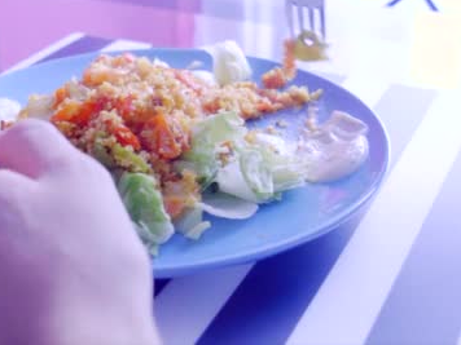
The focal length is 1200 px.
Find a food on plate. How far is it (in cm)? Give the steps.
Position in the image: (196, 137)
Edges: (4, 119), (364, 155)
Size in pixels = √((364 − 4)² + (155 − 119)²) = 362 px
Physical size ≈ 21.9 cm
Distance from the camera = focal length × physical size ÷ size in pixels = 1200 × 21.9 ÷ 362 = 72.6 cm
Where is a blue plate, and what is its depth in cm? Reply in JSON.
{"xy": [223, 235], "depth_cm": 67.7}
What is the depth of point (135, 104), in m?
0.725
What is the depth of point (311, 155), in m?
0.746
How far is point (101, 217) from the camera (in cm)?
51.5
